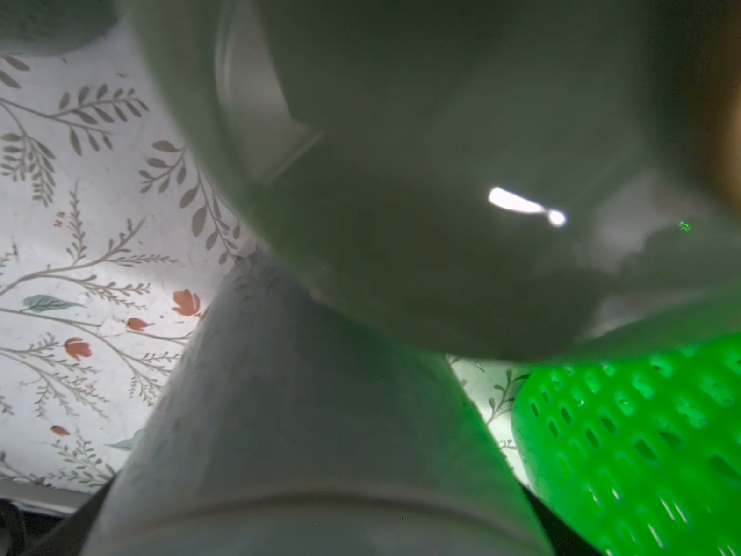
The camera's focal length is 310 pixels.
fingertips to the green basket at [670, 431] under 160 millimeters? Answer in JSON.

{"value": true}

